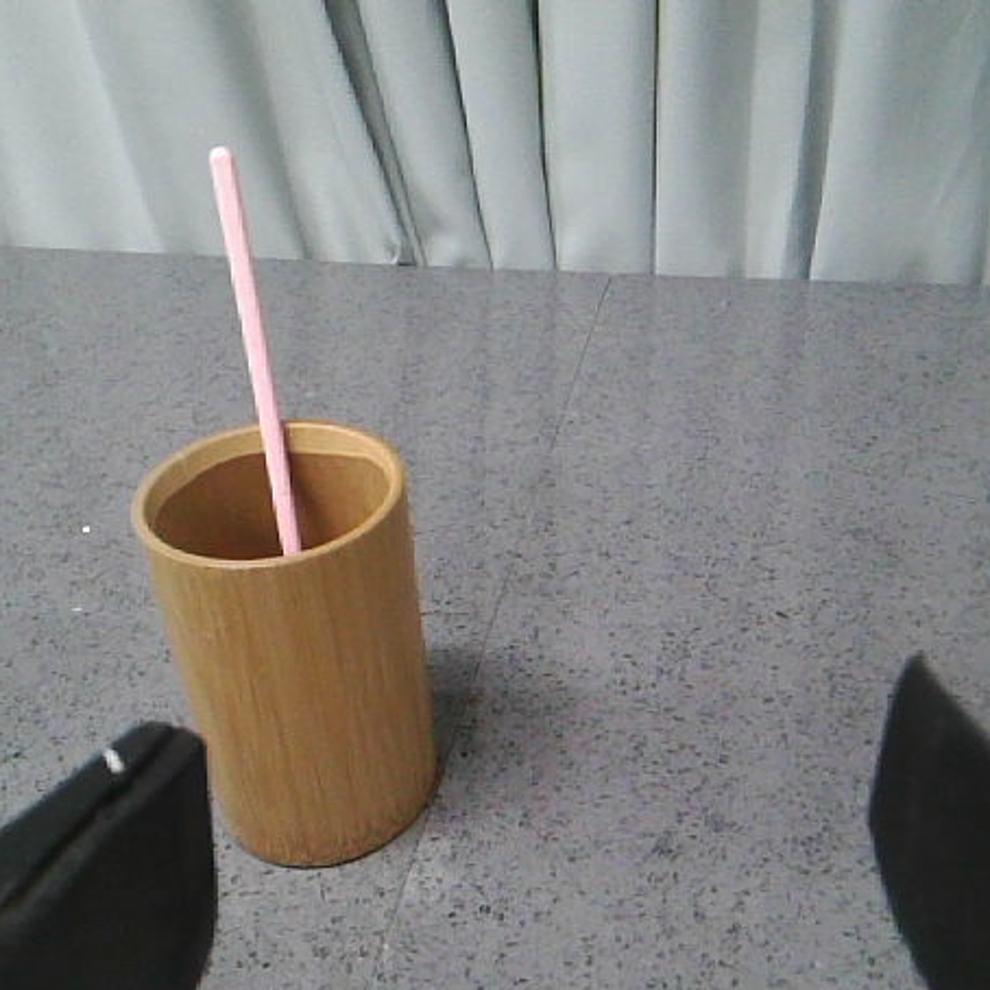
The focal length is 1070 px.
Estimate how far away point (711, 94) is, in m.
0.699
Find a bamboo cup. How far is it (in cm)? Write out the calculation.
Location: (295, 648)
Endpoints: (175, 658), (422, 630)
Size in the image = sqrt((422 - 175)**2 + (658 - 630)**2) = 249 px
Actual size ~ 7.7 cm
Depth = focal length * actual size / size in the image = 1070 * 7.7 / 249 = 33.1 cm
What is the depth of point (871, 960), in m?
0.333
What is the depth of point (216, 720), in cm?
33.7
